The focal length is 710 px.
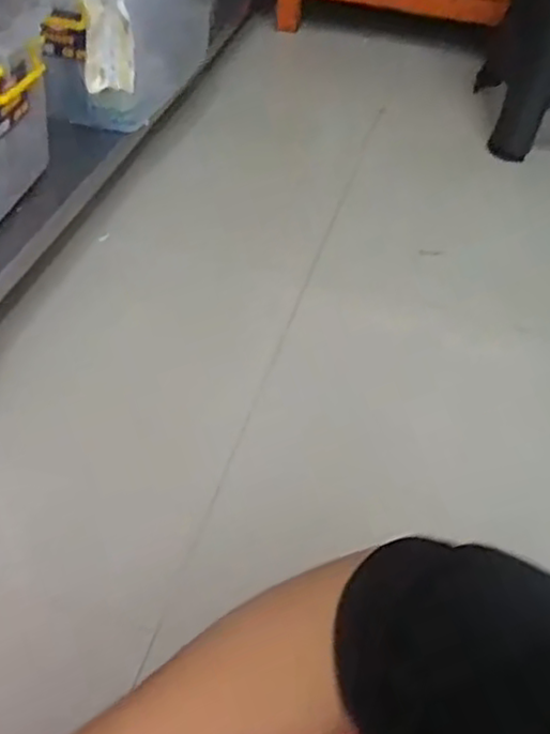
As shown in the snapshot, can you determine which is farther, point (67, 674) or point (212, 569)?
point (212, 569)

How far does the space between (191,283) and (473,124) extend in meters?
0.767

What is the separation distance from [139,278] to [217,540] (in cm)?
42.2

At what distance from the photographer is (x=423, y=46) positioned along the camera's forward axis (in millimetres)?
1655

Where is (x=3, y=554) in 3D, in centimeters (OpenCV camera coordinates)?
(-32.9, 22.7, 85.3)

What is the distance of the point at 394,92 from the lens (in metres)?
1.554

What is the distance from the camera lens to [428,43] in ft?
5.424

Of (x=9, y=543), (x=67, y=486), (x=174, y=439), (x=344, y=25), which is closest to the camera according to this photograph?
(x=9, y=543)

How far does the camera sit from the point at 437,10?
1.607 metres

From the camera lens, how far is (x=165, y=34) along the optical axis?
42.46 inches

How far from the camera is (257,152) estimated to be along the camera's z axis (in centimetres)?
135.8

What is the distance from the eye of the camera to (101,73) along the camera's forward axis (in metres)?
0.987

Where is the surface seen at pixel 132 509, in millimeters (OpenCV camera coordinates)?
(-206, 204, 1014)

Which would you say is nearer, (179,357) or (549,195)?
(179,357)

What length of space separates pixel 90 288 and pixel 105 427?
216 mm

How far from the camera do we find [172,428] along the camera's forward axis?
1.093 metres

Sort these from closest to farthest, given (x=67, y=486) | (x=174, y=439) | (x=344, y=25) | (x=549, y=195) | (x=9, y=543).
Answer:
(x=9, y=543), (x=67, y=486), (x=174, y=439), (x=549, y=195), (x=344, y=25)

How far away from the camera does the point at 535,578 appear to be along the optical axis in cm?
32.5

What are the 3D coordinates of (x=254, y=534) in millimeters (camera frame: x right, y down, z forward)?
(-32, 249, 1064)

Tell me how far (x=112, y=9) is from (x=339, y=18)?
936 mm

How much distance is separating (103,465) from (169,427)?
4.80 inches

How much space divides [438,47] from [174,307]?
989 millimetres

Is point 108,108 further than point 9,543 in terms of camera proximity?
Yes
